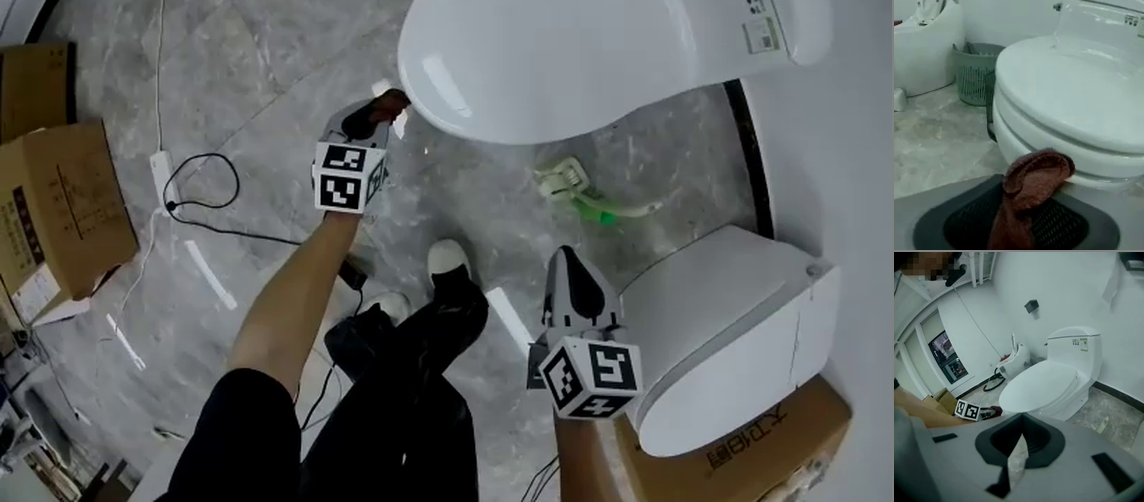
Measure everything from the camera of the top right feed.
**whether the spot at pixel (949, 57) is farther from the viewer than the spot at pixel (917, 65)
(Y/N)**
Y.

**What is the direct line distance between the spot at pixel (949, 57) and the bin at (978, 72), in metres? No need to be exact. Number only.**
0.28

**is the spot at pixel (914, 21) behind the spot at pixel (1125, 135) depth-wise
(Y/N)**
Y.

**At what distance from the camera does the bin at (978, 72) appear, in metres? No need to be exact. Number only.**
0.76

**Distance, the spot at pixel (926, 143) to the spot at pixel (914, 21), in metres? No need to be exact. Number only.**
0.90

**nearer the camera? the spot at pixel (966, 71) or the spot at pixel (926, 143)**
spot at pixel (926, 143)

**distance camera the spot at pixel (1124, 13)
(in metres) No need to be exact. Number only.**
0.41

